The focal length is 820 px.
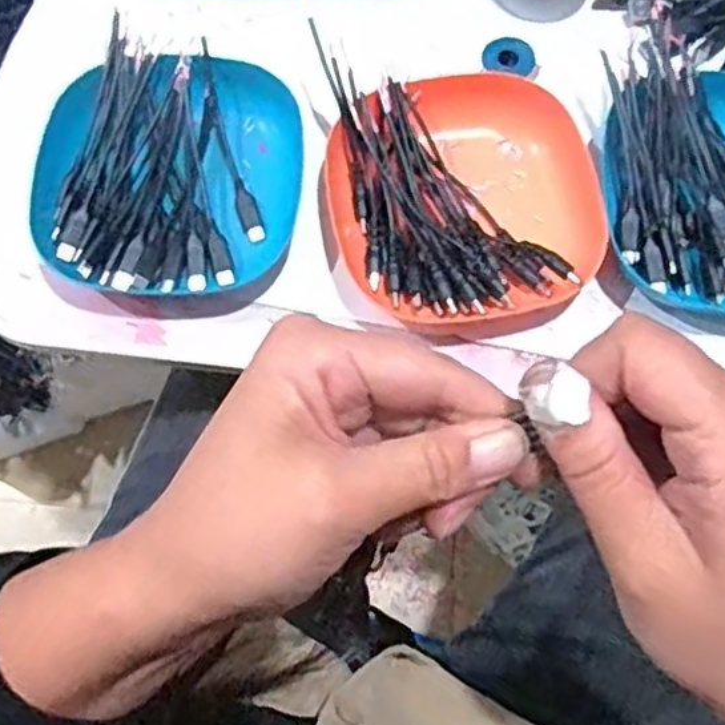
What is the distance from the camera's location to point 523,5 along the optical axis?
486 millimetres

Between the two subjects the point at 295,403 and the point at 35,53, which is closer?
the point at 295,403

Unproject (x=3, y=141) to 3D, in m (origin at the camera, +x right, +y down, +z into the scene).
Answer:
(-0.200, -0.123, 0.450)

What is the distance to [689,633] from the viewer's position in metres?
0.220

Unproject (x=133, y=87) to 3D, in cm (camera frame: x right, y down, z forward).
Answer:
(-12.5, -15.1, 43.8)

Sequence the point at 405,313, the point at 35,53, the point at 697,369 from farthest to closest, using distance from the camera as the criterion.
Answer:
the point at 35,53 → the point at 405,313 → the point at 697,369

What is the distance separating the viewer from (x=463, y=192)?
1.446ft

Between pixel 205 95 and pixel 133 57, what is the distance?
4.3 cm

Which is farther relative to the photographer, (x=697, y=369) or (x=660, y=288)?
(x=660, y=288)

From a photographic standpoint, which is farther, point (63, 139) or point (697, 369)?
point (63, 139)

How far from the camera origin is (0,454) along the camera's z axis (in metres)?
0.887

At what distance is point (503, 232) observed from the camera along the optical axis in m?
0.438

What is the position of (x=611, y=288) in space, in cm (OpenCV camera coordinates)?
(13.4, -4.1, 44.2)

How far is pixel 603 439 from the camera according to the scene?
0.225 metres

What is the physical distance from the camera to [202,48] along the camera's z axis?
44.1cm

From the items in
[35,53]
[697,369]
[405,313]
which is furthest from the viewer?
[35,53]

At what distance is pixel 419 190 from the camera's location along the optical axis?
435 millimetres

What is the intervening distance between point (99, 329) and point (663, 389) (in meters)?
0.299

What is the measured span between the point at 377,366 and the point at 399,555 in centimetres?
68.5

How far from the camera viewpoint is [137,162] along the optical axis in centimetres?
43.6

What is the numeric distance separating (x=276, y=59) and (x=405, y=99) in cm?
9.2

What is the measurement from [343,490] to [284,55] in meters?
0.345

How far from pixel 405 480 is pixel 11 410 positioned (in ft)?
2.409
